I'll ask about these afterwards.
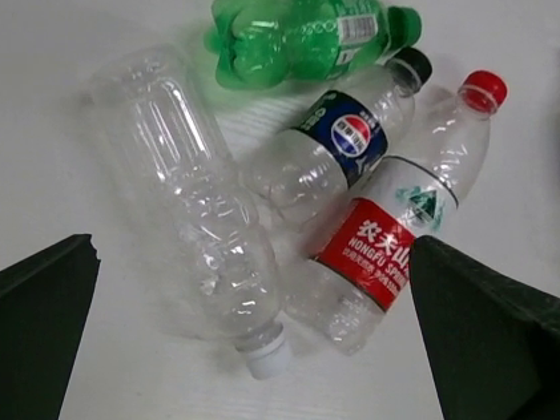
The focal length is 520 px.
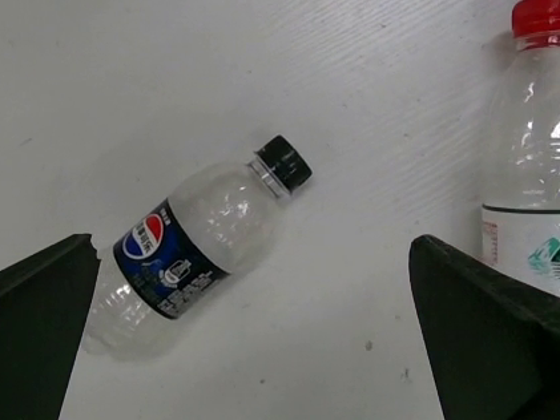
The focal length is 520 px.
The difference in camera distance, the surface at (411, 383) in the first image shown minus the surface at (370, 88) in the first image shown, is 66mm.
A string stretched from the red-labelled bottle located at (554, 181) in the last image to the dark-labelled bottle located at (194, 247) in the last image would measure 176mm.
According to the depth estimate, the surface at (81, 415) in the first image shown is 329mm from the camera.
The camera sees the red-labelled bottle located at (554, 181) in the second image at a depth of 242mm.
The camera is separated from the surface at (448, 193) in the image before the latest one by 340mm.
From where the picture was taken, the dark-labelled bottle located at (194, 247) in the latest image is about 267mm away.
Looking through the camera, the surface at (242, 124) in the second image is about 311mm away.
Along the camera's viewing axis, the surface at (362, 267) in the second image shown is 311mm out.
